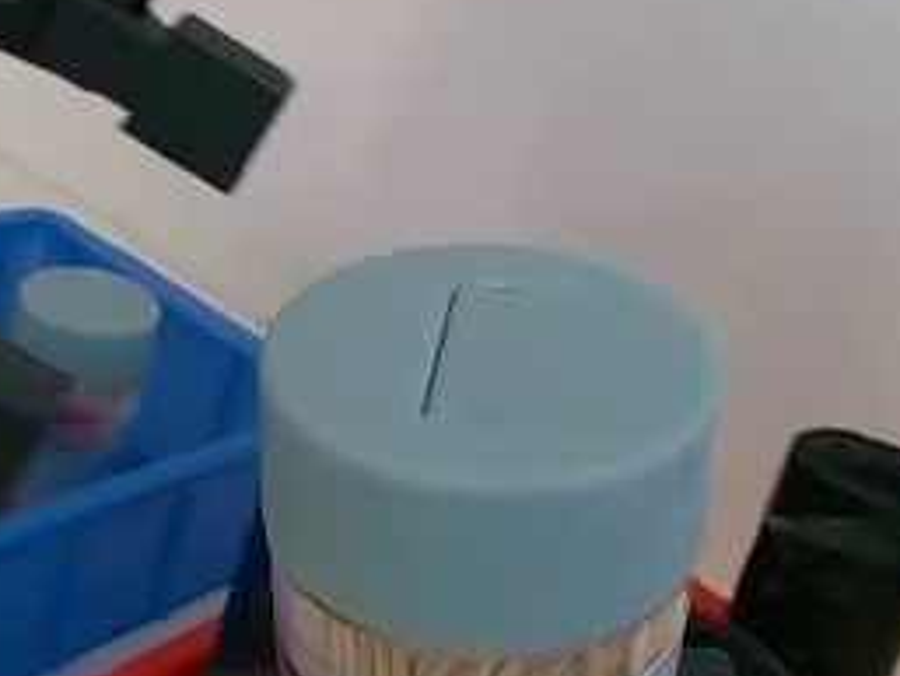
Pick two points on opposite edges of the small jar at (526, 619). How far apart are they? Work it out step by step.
Physical size ≈ 4.0 cm
Opposite edges: (281, 619), (681, 619)
Size in pixels = 681 - 281 = 400 px
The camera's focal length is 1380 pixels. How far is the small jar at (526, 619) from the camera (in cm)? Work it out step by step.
Distance = focal length × physical size / size in pixels = 1380 × 4.0 / 400 = 13.8 cm
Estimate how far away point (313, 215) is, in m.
0.652
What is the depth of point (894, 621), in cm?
33.8
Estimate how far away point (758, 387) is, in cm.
52.9
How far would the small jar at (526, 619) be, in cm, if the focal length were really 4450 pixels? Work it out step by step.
Distance = focal length × physical size / size in pixels = 4450 × 4.0 / 400 = 44.5 cm
